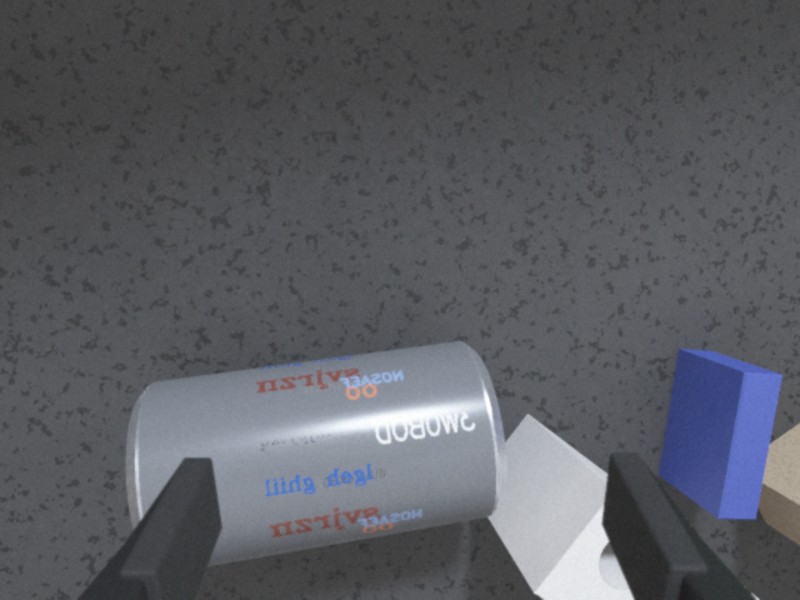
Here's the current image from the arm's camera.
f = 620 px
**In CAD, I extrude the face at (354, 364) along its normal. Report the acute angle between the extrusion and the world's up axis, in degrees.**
approx. 81 deg

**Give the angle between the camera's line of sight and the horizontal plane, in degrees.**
approx. 78 deg

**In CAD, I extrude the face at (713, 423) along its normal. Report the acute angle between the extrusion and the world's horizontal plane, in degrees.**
approx. 0 deg

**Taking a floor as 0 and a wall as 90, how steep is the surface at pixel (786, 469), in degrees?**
approx. 90 deg

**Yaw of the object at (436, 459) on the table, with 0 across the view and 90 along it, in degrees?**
approx. 6 deg

